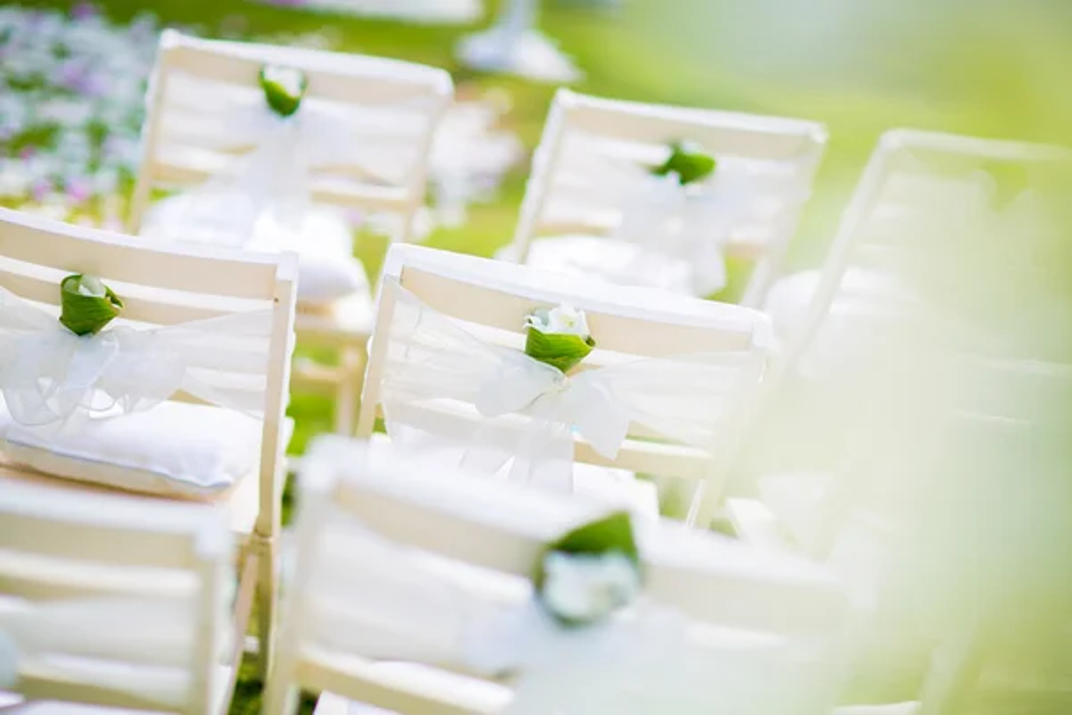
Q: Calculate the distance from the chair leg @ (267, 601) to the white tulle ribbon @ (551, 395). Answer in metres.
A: approximately 0.51 meters
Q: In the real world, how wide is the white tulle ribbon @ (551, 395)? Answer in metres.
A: approximately 0.13 meters
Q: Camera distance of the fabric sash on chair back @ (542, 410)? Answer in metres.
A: approximately 1.64 meters
